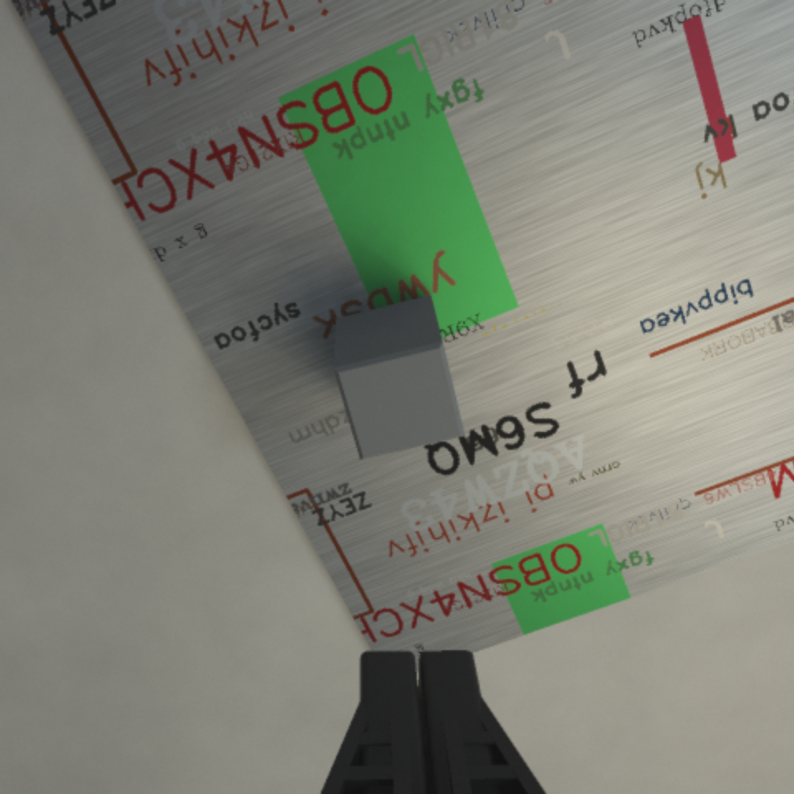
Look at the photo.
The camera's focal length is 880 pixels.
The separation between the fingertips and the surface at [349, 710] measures 23.6 centimetres.
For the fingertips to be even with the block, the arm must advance 11.9 centimetres.
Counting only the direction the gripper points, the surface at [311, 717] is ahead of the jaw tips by 17.6 centimetres.
